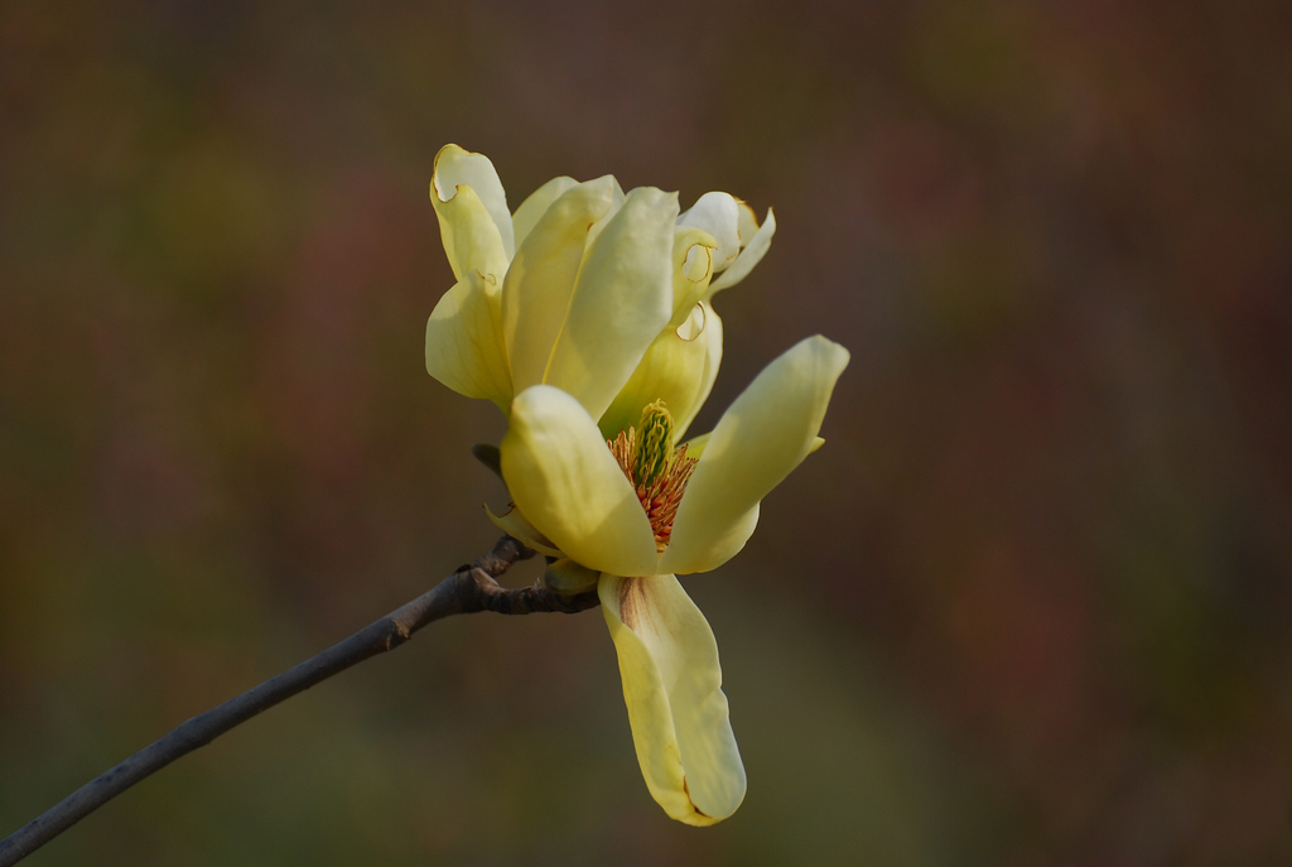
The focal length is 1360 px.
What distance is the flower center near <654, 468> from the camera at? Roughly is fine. 35 centimeters
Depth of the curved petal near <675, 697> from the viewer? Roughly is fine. 32 centimeters
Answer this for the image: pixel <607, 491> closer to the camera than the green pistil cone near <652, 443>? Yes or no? yes
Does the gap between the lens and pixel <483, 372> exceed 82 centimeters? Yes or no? no
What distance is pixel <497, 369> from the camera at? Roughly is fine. 33 centimeters
